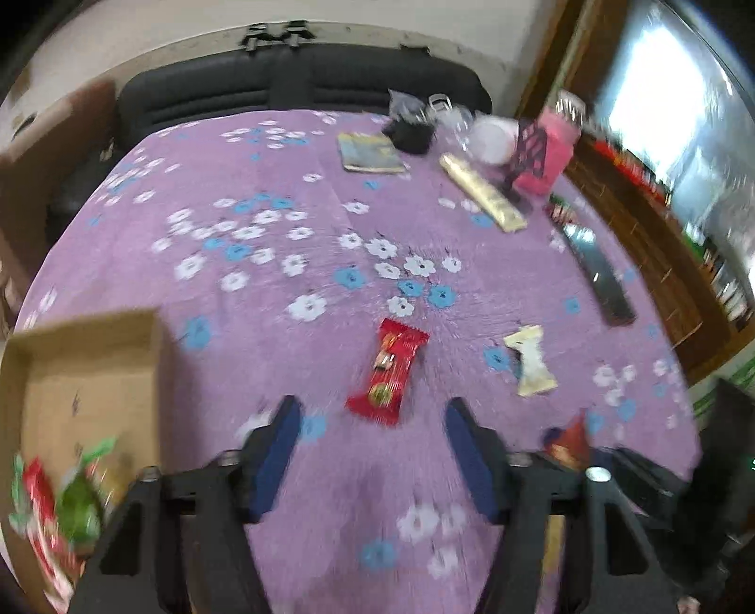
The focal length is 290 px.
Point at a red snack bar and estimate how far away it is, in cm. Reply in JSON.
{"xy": [390, 376], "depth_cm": 17.6}
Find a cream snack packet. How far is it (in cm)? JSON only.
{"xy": [531, 362], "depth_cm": 20.2}
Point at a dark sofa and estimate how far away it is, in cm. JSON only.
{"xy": [302, 90], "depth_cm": 88.5}
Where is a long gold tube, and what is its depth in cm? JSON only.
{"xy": [484, 194], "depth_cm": 31.9}
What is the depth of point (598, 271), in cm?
29.7
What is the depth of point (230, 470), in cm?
6.5
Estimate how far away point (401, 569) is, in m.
0.126
